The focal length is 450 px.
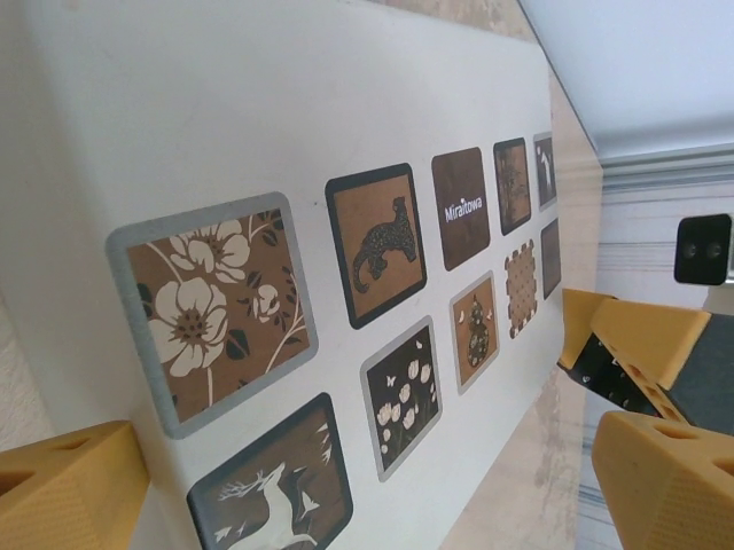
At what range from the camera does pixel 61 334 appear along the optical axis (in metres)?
0.101

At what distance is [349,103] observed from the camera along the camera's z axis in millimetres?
113

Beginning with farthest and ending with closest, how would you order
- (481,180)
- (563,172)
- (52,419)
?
(563,172)
(481,180)
(52,419)

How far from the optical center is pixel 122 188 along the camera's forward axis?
0.073 m

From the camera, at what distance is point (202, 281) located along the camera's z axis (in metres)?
0.084

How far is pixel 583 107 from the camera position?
734 mm

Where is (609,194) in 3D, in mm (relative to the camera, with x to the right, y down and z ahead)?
(441, -139, 791)

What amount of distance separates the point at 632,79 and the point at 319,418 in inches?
29.47

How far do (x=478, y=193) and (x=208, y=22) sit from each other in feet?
0.383

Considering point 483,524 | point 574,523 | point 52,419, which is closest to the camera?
point 52,419

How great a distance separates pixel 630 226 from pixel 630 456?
2.629ft

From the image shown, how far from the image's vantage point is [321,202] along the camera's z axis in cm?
10.7

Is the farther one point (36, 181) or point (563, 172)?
point (563, 172)

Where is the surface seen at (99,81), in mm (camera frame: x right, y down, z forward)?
(-41, -30, 70)

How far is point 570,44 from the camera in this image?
1.967 ft

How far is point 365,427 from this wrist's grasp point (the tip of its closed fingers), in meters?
0.030

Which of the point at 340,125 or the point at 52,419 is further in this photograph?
the point at 52,419

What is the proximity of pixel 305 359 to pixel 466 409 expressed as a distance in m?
0.090

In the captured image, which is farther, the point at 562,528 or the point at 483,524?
the point at 562,528

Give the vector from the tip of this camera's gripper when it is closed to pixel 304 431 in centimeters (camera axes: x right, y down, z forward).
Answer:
(-1.4, 0.3, 1.1)

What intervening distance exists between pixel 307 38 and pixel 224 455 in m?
0.093

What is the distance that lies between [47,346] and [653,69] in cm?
76.8

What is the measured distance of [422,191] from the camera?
14.1 cm

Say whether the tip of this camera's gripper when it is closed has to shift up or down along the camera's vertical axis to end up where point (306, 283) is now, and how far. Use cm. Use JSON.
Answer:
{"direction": "up", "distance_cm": 3.2}

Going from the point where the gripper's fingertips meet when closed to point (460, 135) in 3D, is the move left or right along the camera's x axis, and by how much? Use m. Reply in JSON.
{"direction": "right", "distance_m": 0.034}

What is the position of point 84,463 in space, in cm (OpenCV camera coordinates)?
(-4.7, 3.2, 7.5)

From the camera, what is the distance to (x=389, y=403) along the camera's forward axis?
13.1 cm
